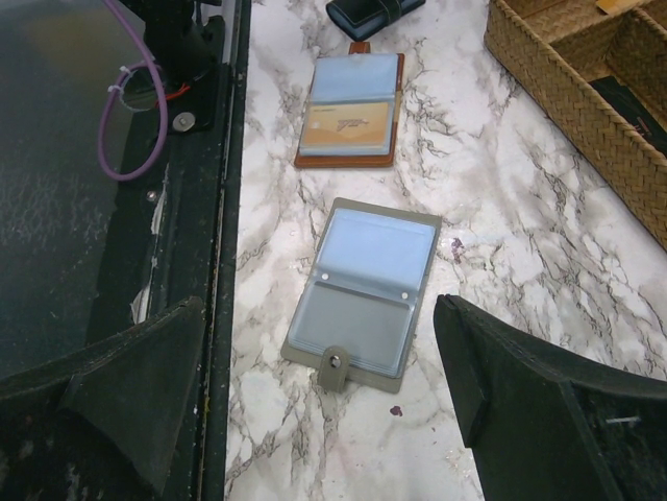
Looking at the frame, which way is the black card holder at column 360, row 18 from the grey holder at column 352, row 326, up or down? up
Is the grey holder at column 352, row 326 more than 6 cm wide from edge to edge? yep
